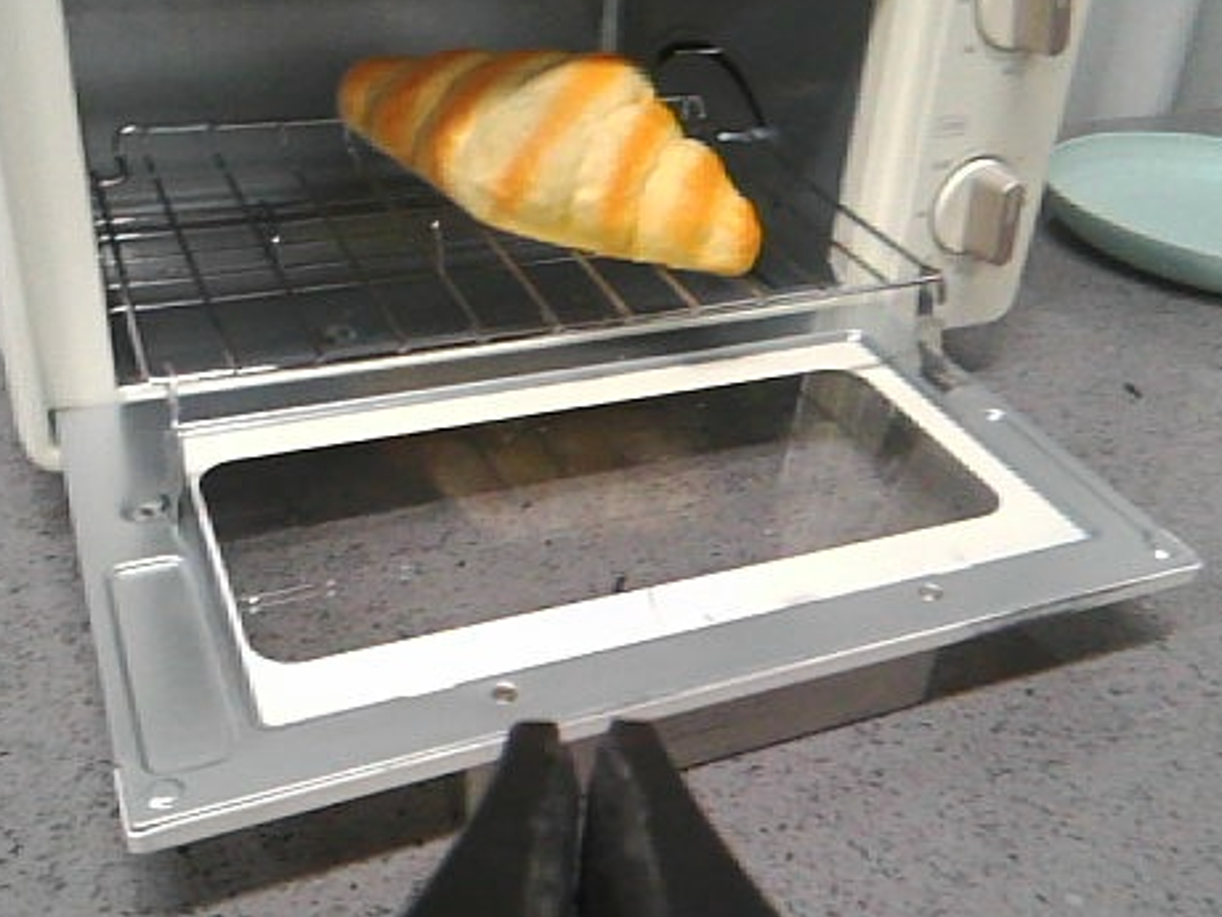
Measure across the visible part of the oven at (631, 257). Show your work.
True size ≈ 34.1 cm
Opposite edges: (2, 359), (1036, 193)
Apparent size = √((1036 - 2)² + (359 - 193)²) = 1047 px
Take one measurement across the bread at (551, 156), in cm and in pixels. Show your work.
True size ≈ 5.9 cm
Opposite edges: (534, 238), (573, 54)
Apparent size = √((573 - 534)² + (238 - 54)²) = 188 px
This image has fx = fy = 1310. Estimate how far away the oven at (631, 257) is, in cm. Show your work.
Distance = focal length · true size / apparent size = 1310 · 34.1 / 1047 = 42.7 cm
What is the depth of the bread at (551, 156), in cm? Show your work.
Distance = focal length · true size / apparent size = 1310 · 5.9 / 188 = 41.1 cm
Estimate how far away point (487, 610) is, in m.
0.381
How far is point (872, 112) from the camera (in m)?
0.442
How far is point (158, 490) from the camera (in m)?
0.355
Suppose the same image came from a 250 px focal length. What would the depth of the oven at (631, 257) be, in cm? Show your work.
Distance = focal length · true size / apparent size = 250 · 34.1 / 1047 = 8.1 cm
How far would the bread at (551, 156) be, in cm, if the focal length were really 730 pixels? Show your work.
Distance = focal length · true size / apparent size = 730 · 5.9 / 188 = 22.9 cm
